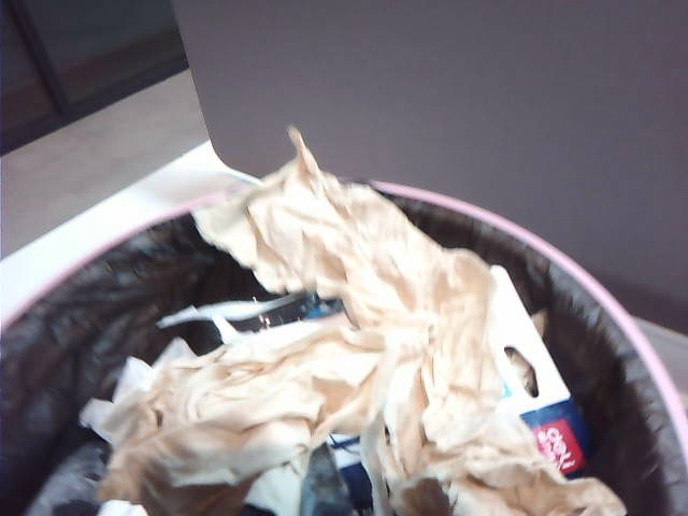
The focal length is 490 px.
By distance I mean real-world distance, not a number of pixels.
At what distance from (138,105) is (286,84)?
266.1 centimetres

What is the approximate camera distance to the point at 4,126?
8.146 feet

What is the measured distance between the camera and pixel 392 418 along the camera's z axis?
147 millimetres

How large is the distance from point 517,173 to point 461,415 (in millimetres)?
342

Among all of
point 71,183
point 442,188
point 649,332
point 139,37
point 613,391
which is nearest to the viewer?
point 613,391

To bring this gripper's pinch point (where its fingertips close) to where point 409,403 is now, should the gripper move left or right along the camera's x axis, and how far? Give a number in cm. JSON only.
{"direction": "right", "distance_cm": 2.7}

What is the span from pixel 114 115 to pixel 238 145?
247.7 centimetres

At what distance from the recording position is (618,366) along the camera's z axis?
0.166m

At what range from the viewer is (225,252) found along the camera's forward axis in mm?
234

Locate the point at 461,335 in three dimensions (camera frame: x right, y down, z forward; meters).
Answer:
(0.039, 0.028, 0.171)

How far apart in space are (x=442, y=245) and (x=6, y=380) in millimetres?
186

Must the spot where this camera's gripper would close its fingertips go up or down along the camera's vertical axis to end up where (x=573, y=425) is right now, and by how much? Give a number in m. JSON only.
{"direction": "down", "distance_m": 0.022}

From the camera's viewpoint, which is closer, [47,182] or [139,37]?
[47,182]

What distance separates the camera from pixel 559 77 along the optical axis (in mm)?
379

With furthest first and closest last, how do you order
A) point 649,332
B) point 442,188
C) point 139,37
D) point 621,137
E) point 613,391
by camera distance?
point 139,37 > point 442,188 > point 649,332 > point 621,137 > point 613,391

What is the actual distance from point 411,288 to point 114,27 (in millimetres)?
3222

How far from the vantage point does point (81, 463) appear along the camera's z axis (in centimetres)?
18.4

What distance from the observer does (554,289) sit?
0.195 meters

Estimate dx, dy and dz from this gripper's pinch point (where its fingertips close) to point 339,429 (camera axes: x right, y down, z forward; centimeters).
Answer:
(0.6, 1.3, 4.6)

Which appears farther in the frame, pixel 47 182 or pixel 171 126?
pixel 171 126

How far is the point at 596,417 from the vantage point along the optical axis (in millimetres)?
169

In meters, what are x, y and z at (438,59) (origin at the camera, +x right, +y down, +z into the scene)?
(0.077, -0.172, 0.428)

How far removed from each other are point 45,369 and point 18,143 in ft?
9.538

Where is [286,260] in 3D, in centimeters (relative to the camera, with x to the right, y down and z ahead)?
(-2.7, 0.2, 21.0)

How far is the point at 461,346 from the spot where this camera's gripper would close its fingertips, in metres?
0.087

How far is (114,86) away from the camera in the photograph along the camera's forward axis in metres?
2.871
